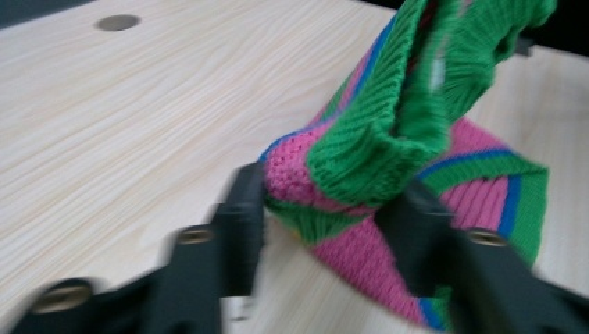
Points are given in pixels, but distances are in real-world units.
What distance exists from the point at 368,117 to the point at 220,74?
0.25 metres

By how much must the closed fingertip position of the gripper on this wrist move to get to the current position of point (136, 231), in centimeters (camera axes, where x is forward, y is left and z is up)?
(6.5, 10.4, -3.1)

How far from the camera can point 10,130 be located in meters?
0.23

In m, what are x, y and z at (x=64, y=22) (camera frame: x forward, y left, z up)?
(0.365, 0.280, 0.176)

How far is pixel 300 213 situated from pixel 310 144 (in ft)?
0.07

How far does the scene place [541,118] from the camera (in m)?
0.27

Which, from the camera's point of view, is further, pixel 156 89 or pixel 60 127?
pixel 156 89

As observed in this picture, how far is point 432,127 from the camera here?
72 mm

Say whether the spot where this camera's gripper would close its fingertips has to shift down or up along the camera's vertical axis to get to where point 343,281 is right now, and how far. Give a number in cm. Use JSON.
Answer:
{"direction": "down", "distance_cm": 5.4}

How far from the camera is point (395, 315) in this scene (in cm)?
15.2

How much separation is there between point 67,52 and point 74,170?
18.7 cm

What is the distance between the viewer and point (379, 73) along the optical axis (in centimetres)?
7.9

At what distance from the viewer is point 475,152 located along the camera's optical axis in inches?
8.72

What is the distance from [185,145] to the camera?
0.752ft

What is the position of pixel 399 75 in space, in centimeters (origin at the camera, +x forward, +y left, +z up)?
(7.5, -2.6, 2.3)

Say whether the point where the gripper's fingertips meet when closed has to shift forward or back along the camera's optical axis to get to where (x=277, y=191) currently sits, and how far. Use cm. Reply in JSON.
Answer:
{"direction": "back", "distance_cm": 2.2}

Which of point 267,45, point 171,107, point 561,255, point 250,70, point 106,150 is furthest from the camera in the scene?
point 267,45

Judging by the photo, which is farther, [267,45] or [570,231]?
[267,45]

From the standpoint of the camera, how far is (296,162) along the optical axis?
0.09 metres

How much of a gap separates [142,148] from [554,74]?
1.344ft

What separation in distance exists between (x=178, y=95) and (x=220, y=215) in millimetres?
231

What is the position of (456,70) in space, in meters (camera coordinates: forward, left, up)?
(0.082, -0.044, 0.027)

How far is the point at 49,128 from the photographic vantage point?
23.7 cm

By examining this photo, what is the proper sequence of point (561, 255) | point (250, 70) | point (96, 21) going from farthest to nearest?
1. point (96, 21)
2. point (250, 70)
3. point (561, 255)

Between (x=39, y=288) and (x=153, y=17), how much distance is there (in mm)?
345

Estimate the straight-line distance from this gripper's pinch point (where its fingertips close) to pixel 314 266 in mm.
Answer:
73
